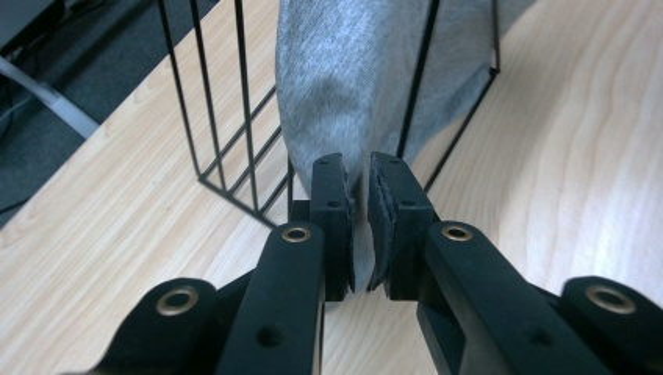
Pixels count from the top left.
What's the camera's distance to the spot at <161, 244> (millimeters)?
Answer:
Around 258 mm
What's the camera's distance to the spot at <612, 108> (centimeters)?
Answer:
Around 23.4 cm
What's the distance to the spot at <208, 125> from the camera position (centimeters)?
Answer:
Around 29.8 cm
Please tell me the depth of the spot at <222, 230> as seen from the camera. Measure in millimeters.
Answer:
Around 253 mm
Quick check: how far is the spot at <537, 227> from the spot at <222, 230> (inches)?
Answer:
Around 8.4 in
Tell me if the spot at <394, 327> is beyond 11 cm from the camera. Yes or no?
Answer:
Yes
